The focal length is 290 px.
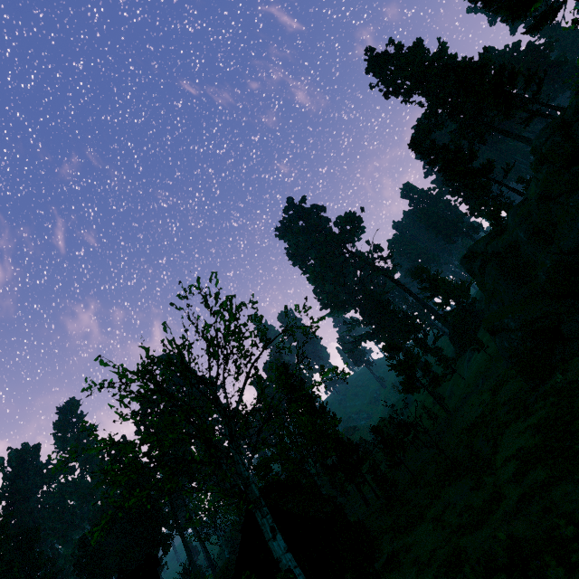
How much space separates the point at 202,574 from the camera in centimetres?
6838

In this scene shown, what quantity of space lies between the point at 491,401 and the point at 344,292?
5355cm

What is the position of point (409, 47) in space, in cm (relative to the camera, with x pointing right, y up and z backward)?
(2129, 4297, -5141)

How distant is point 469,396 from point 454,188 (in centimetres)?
5055

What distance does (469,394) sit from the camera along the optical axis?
34062mm

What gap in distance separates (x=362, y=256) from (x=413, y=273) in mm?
14091

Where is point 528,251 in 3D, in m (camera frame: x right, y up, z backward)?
(22.59, 3.63, -27.33)

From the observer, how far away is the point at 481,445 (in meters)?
20.5

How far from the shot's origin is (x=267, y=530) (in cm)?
1210

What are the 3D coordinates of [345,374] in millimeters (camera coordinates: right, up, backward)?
(3162, -4859, -16453)

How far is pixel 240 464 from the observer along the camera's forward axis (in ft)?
44.6

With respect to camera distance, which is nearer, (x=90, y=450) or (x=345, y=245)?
(x=90, y=450)

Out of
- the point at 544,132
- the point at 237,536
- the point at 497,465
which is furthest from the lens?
the point at 237,536

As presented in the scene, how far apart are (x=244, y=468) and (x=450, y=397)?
51372mm

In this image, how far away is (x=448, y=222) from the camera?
2963 inches

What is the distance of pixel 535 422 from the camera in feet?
50.5

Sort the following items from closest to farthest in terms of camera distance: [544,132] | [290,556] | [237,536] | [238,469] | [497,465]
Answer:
[290,556] → [238,469] → [497,465] → [544,132] → [237,536]

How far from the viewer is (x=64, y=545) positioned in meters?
72.4

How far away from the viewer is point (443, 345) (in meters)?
79.6

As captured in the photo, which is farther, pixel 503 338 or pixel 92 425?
pixel 503 338

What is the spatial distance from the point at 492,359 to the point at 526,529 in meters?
31.0

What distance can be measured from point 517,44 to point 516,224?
3121 inches

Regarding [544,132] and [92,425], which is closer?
[92,425]
